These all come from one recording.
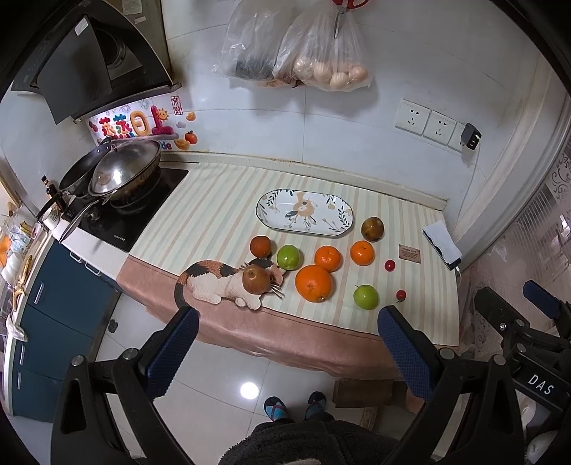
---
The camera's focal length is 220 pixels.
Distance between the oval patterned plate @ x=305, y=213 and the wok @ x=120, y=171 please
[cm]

About 61.2 centimetres.

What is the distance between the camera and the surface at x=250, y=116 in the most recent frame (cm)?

About 60.1 centimetres.

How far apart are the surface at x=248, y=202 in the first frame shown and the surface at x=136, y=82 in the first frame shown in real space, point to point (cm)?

About 58.8 centimetres.

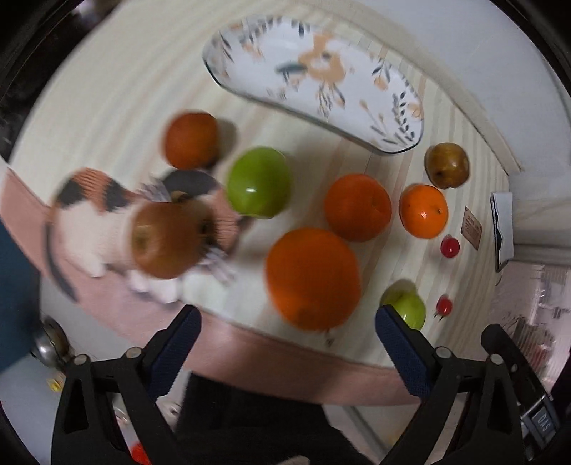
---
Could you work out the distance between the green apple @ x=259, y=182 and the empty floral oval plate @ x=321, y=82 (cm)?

About 14.9 centimetres.

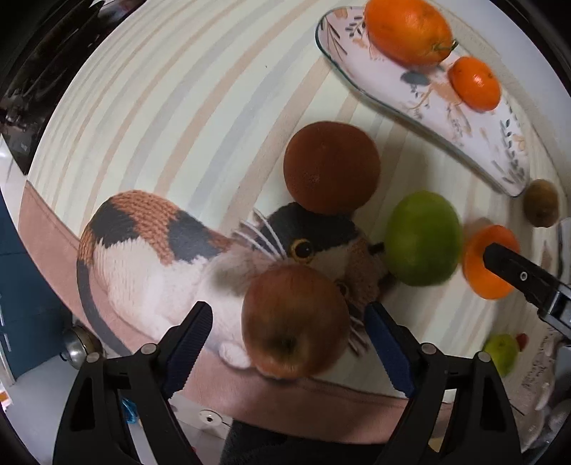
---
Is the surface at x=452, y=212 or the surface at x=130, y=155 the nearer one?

The surface at x=452, y=212.

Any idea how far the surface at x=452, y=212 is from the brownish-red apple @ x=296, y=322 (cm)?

About 10.9 centimetres.

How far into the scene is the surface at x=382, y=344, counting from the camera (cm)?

About 8.5 centimetres.

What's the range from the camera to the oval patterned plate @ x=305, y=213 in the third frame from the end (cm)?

About 62.6 centimetres.

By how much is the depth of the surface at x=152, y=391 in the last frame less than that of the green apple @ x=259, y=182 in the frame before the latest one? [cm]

10.3 centimetres.

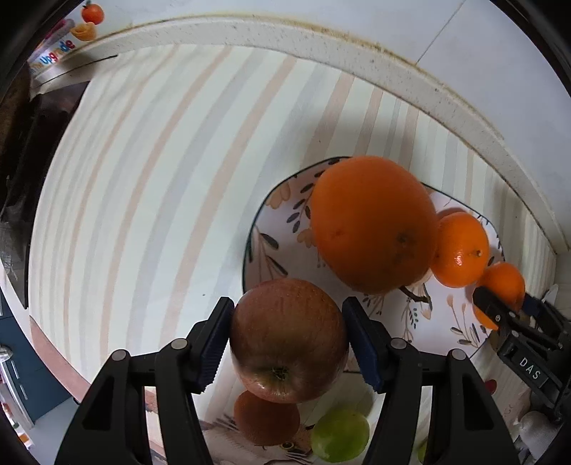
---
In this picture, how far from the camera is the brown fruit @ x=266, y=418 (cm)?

About 11.8 centimetres.

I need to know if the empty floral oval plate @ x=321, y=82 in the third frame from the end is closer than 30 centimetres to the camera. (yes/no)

Yes.

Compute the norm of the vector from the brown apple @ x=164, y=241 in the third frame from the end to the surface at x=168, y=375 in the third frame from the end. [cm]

About 9.0 centimetres.

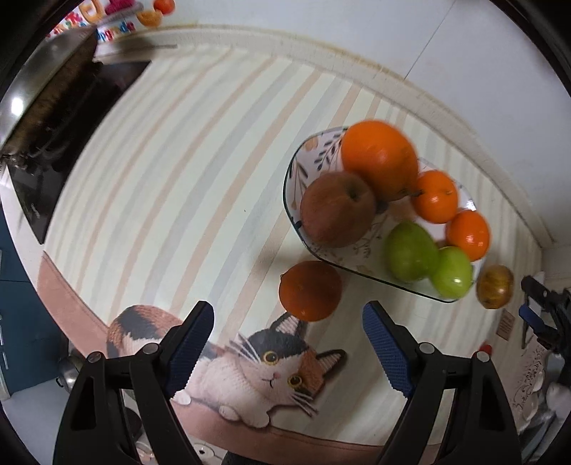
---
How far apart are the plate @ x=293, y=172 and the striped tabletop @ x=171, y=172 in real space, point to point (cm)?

About 14.5 centimetres.

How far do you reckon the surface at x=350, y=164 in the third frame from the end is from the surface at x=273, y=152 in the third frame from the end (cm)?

About 6.7 centimetres.

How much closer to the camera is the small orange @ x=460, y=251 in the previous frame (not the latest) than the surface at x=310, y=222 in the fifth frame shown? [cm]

5.3 centimetres.

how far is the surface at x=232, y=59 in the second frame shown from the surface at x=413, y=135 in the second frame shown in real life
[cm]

About 22.4 centimetres.

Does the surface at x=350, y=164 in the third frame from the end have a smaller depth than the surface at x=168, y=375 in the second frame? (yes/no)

No.

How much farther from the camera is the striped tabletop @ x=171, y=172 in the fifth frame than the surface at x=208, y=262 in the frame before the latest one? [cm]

5.8 centimetres.

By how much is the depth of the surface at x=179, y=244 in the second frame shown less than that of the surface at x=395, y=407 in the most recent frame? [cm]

5.9 centimetres.

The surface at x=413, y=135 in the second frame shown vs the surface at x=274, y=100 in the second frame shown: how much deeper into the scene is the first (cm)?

About 3.3 centimetres.

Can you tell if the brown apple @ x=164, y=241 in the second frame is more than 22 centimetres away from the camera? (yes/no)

No.

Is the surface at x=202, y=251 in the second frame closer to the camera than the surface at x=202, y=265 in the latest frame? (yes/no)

Yes.

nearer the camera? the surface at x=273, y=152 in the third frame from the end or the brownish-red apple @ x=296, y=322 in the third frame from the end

The brownish-red apple @ x=296, y=322 in the third frame from the end.

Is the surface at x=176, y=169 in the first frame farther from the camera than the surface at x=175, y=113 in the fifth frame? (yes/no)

Yes.

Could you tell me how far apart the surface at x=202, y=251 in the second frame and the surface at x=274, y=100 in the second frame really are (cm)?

About 15.8 centimetres.

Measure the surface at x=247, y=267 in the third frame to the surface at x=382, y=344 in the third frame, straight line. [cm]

About 9.6 centimetres.

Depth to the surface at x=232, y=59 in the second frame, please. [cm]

About 16.2 centimetres.

